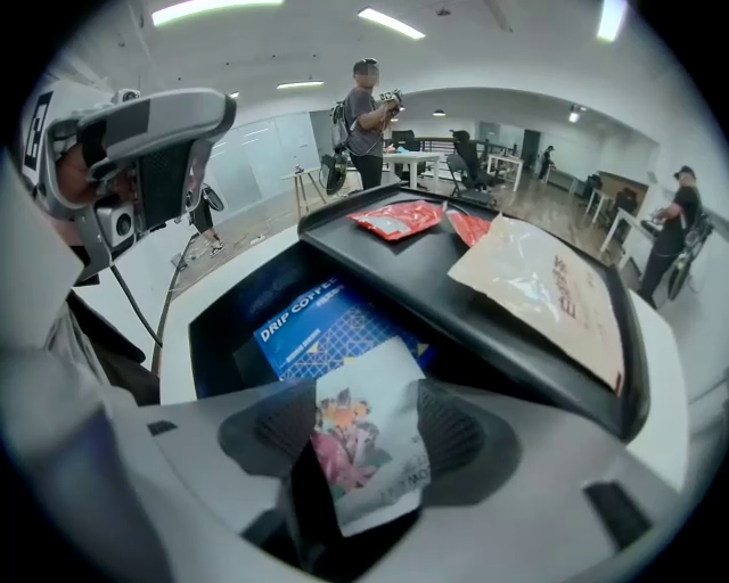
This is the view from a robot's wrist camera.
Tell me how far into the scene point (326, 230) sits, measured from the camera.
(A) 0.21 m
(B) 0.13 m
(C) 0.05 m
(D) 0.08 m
B

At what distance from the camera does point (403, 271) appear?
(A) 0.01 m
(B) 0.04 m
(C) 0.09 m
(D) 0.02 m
C

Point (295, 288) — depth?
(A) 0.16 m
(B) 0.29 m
A

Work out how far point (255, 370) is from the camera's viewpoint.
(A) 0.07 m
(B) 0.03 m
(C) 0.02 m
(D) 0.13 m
D

